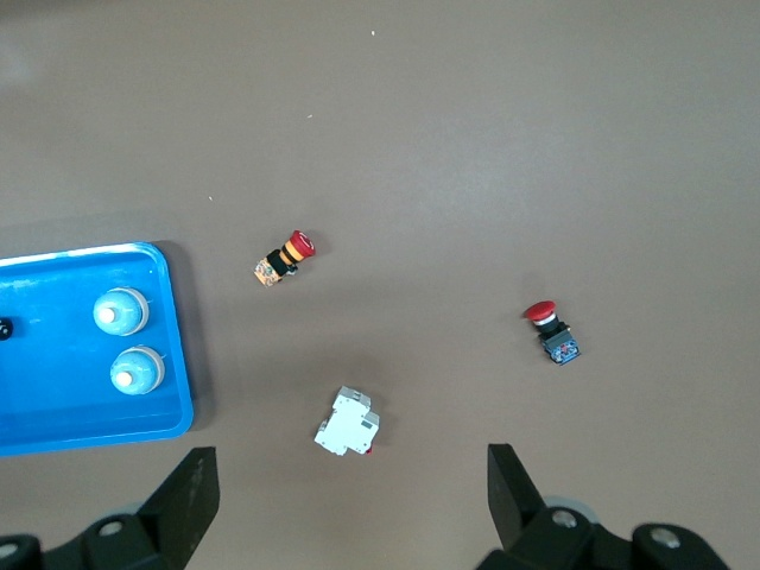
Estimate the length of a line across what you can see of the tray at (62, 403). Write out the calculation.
Actual size ≈ 26.4 cm
Opposite edges: (77, 250), (98, 445)
Size in pixels = √((98 − 77)² + (445 − 250)²) = 196 px
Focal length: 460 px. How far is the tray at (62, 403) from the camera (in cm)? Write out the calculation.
Distance from the camera = focal length × actual size / size in pixels = 460 × 26.4 / 196 = 62.0 cm
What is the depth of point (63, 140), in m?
0.597
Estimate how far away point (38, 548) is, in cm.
10.1
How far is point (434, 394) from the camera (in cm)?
62.0
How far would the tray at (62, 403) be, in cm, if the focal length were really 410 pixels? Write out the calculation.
Distance from the camera = focal length × actual size / size in pixels = 410 × 26.4 / 196 = 55.2 cm
